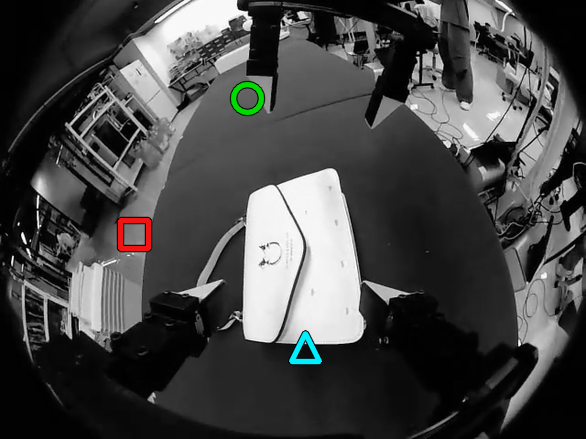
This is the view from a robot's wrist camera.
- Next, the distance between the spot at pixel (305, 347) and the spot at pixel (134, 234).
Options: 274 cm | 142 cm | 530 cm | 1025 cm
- 274 cm
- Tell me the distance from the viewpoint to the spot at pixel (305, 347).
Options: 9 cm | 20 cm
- 20 cm
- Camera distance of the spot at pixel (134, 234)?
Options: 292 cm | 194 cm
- 194 cm
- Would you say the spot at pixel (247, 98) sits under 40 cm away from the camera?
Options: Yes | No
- No
